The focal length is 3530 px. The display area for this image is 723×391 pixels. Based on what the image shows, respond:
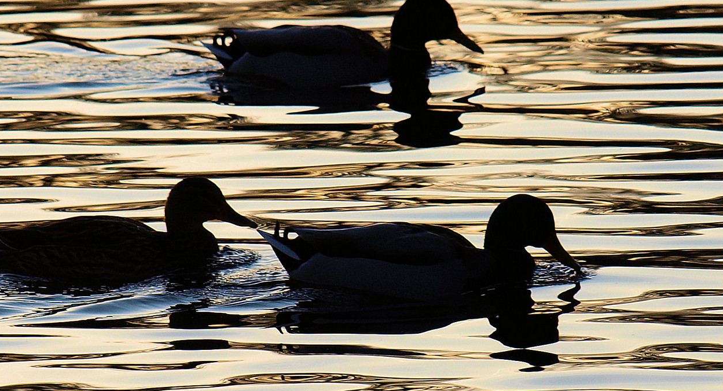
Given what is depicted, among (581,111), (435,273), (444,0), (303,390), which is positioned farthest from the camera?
(444,0)

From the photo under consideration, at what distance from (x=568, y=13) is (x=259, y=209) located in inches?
489

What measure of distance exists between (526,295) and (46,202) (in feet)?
13.6

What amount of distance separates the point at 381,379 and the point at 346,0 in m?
20.3

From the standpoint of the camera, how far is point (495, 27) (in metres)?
32.4

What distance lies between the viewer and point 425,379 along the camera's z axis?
583 inches

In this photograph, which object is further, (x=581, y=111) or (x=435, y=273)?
(x=581, y=111)

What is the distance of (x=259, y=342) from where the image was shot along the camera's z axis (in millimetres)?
16091

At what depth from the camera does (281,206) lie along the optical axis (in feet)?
67.3

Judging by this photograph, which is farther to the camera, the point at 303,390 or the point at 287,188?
the point at 287,188

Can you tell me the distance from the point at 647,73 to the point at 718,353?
41.0 ft

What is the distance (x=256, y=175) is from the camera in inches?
874

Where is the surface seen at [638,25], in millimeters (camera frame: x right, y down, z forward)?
(2437, -1493, 30966)

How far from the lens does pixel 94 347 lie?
1577 cm

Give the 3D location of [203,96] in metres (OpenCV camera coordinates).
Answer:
(-1.26, -0.79, 28.05)

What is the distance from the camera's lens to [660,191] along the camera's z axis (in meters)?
21.0

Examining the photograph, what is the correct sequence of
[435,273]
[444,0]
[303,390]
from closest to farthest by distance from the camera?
[303,390], [435,273], [444,0]

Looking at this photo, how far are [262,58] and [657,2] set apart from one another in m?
5.04

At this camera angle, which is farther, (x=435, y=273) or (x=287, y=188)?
(x=287, y=188)

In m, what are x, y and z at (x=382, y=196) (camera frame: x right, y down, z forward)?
(0.13, 0.01, 20.95)

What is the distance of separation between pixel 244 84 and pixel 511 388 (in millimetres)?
15023

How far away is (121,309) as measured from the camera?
17.3 meters

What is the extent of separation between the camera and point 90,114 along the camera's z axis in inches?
1026
